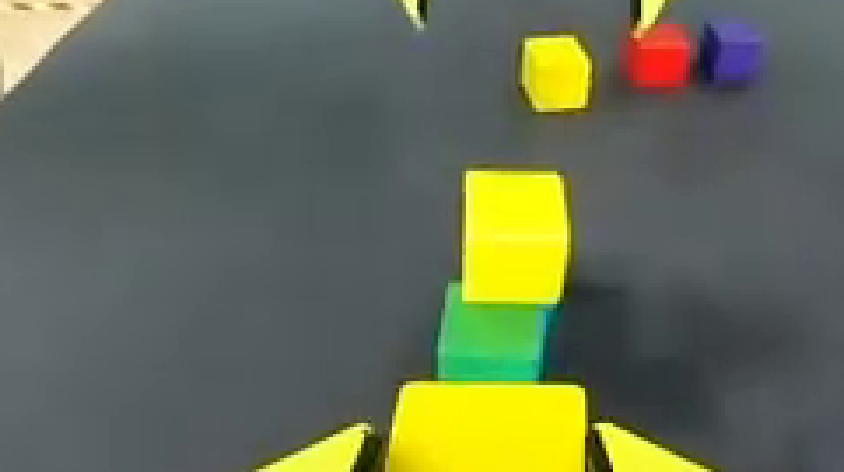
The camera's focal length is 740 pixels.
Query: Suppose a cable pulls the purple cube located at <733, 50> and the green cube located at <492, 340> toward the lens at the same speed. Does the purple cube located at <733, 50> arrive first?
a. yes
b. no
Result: b
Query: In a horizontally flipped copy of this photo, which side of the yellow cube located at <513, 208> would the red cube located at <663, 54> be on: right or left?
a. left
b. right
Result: a
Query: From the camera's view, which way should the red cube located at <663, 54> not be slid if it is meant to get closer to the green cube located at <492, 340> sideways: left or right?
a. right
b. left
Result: a
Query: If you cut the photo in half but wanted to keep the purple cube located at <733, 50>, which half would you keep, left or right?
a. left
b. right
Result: b
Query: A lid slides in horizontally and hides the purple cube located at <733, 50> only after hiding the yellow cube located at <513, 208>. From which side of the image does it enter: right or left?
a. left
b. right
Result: a
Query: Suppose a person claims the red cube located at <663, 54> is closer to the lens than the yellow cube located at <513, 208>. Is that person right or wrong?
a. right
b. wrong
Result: b
